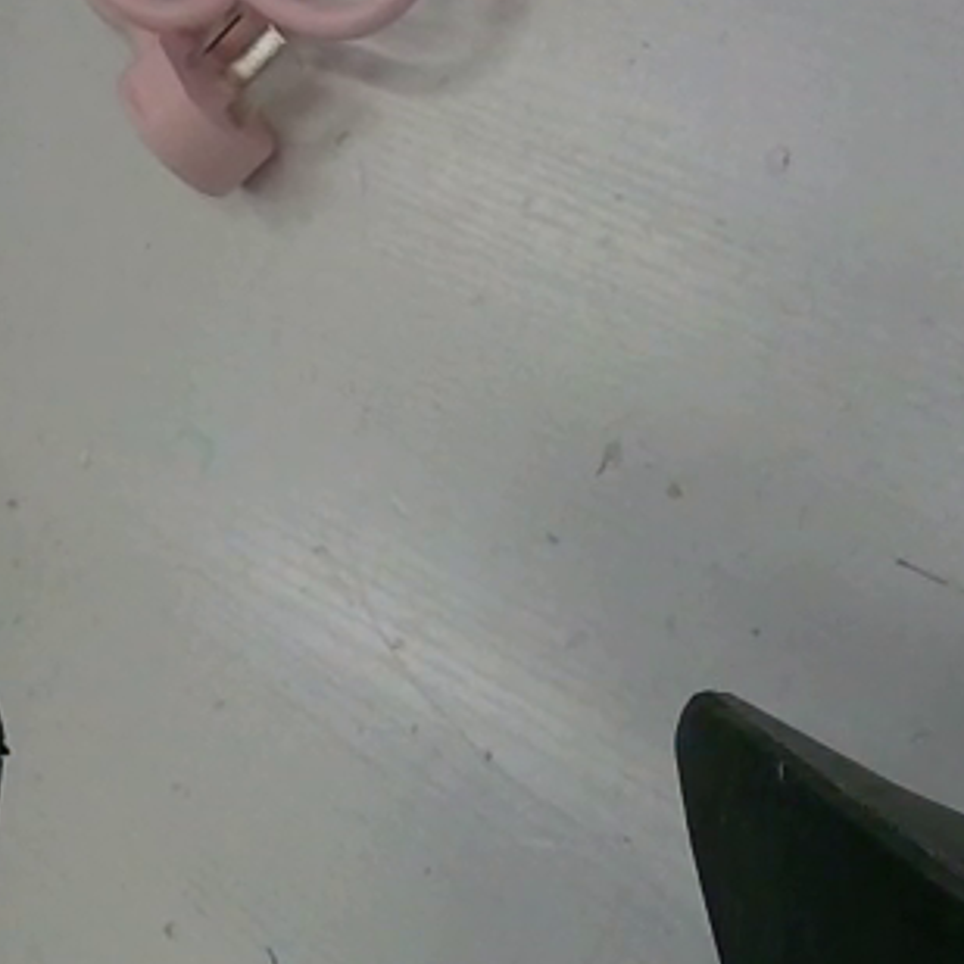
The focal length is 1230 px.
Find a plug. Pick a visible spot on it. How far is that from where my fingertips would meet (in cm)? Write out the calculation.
Where the fingertips would meet: at (338, 723), depth ~ 14.9 cm
Plug: at (182, 101), depth ~ 26.6 cm
Forward = object depth - fingertip depth = 26.6 - 14.9 = 11.7 cm
Right of the fingertips ~ -3.5 cm
Down from the fingertips ~ -12.1 cm
Distance = sqrt(forward**2 + right**2 + down**2) = sqrt(11.7**2 + (-3.5)**2 + (-12.1)**2) = 17.2 cm
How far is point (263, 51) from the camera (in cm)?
29.1
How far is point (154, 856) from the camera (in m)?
0.31
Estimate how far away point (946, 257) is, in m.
0.22
